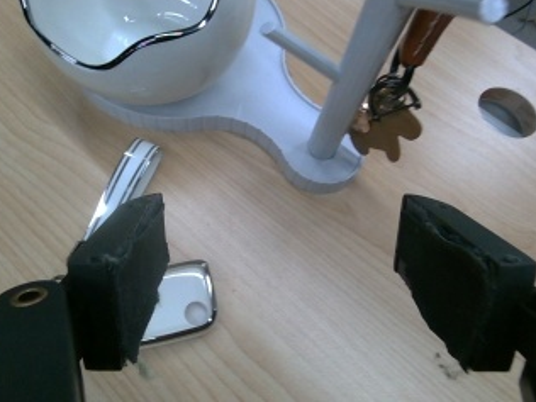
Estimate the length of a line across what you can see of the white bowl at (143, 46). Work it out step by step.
Real size ≈ 10.1 cm
Edges: (48, 50), (238, 50)
Size in the image = 238 - 48 = 190 px
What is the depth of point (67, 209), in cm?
23.0
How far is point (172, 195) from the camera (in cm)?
24.0
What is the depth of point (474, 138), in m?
0.283
